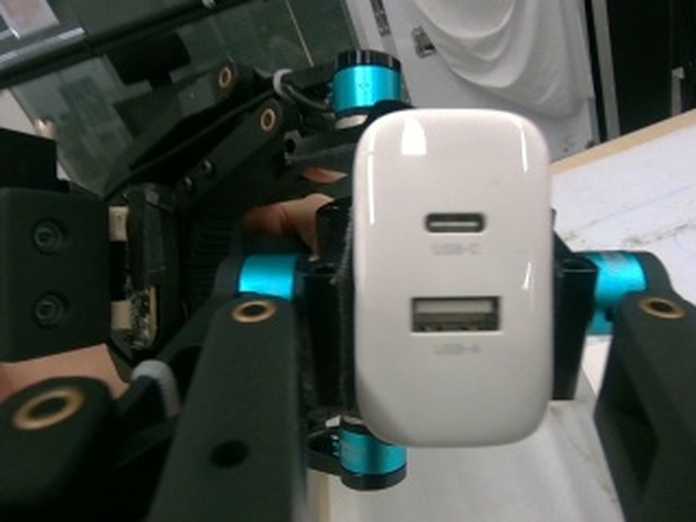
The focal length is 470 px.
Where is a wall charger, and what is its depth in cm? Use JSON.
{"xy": [453, 279], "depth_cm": 7.9}
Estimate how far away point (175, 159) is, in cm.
13.3
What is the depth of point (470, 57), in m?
1.67
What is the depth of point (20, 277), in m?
0.11
